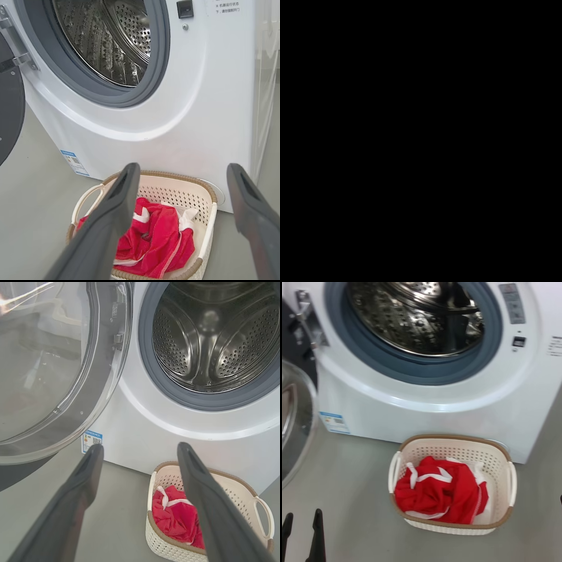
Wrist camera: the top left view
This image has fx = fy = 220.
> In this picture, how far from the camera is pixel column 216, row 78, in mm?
313 millimetres
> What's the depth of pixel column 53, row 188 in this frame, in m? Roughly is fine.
0.85 metres
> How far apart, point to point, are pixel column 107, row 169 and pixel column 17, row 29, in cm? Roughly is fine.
41 centimetres
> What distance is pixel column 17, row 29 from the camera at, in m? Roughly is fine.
0.51 metres
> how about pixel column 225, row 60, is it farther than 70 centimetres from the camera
no
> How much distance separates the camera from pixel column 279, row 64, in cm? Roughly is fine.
90 centimetres
